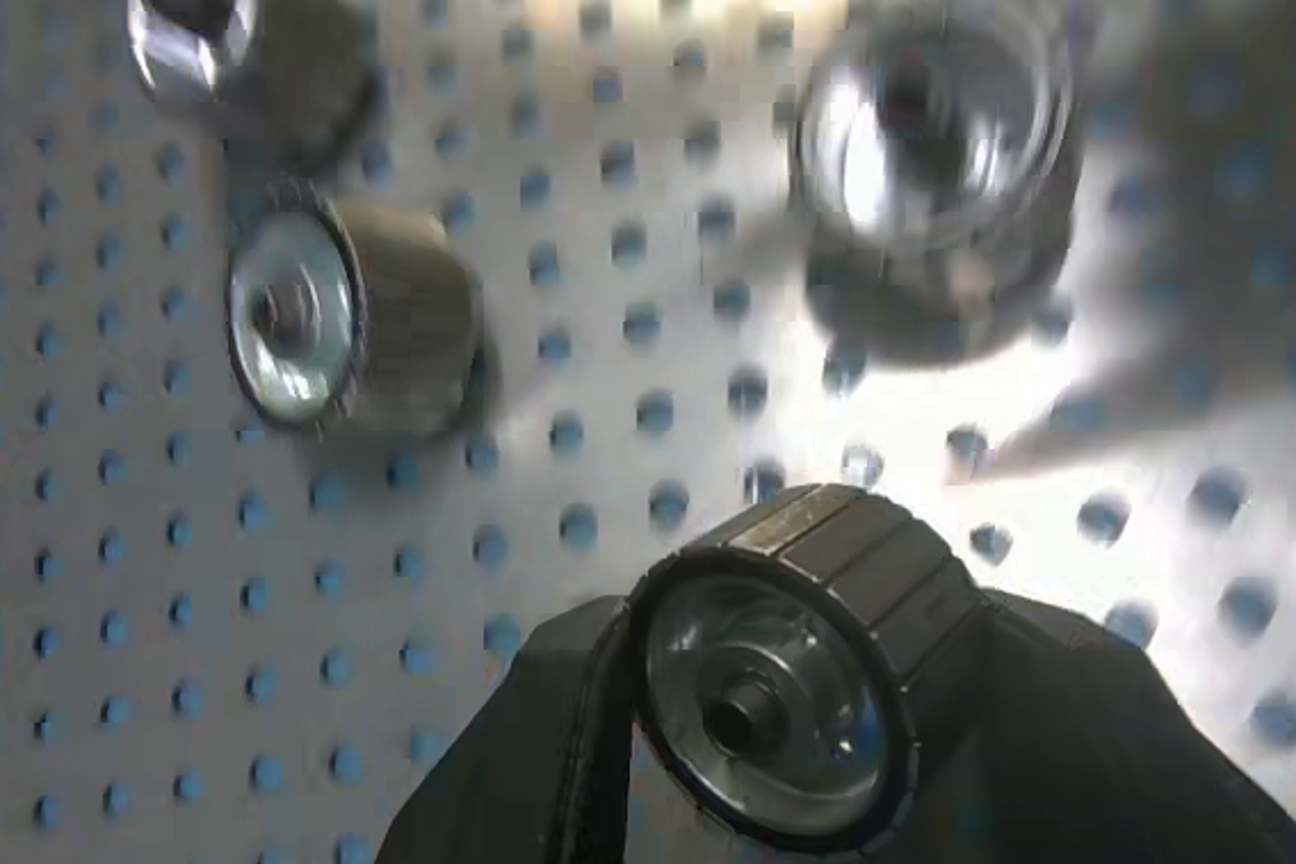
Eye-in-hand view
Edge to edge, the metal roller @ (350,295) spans 1.7 inches.
